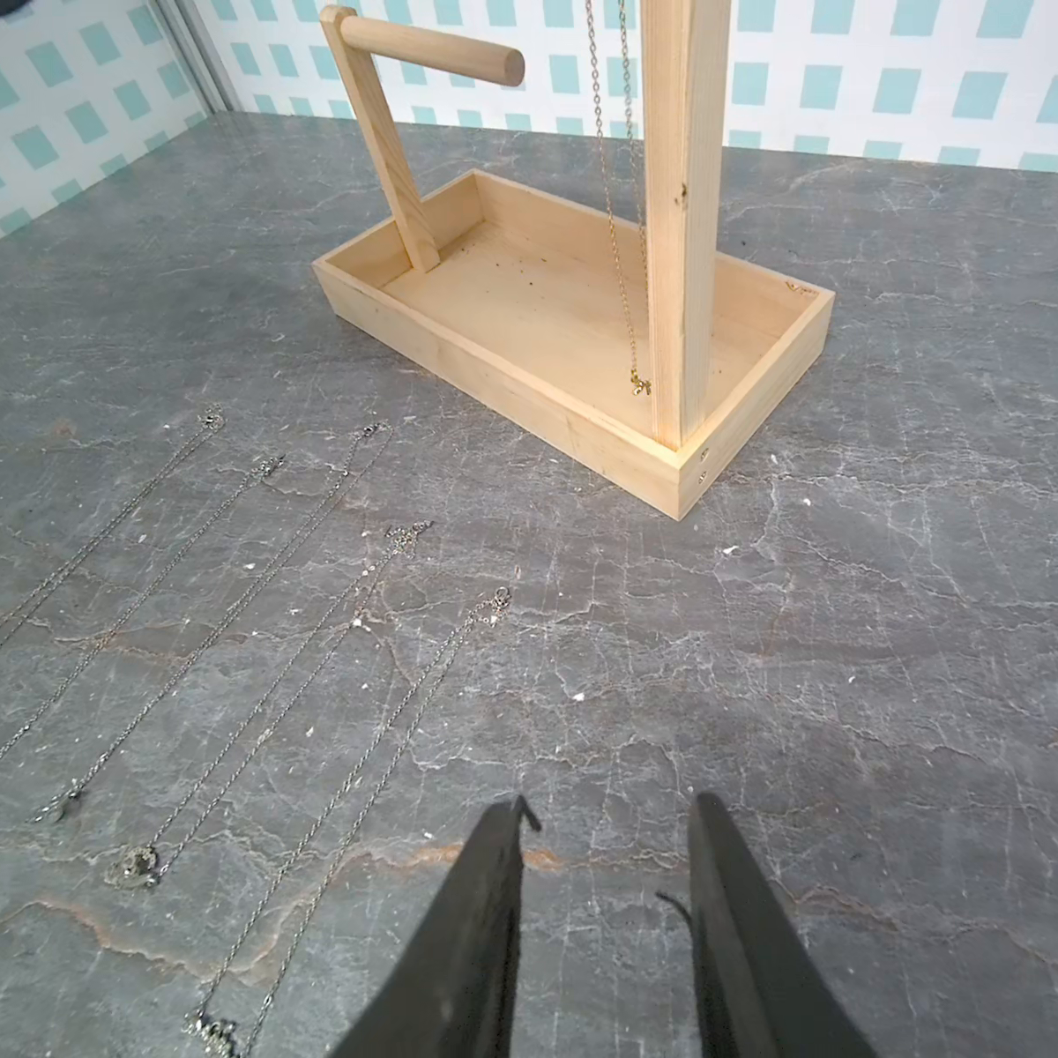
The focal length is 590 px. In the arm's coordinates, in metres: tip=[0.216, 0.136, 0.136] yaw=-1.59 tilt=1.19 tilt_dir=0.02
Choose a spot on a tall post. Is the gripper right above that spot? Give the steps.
Tall post: at (676, 230)
Where the gripper would land: (642, 961)
Offset right in the image ≈ 0.024 m
Offset up in the image ≈ 0.179 m
Image right, in the arm's axes = (cos(yaw), sin(yaw)) = (cos(-1.59), sin(-1.59)) = (-0.019, -1.000)
Image up, in the arm's axes = (-sin(yaw), cos(yaw)) = (1.000, -0.019)
Move = offset right × image right + offset up × image up = 0.024 × (-0.019, -1.000) + 0.179 × (1.000, -0.019) = (0.179, -0.027) m
Goal = tip + move = (0.216, 0.136) + (0.179, -0.027) = (0.395, 0.109) m
Length of the move = √(0.179² + (-0.027)²) = 0.181 m
Lined up (within 0.02 m)? 0.181 ≥ 0.02, so no
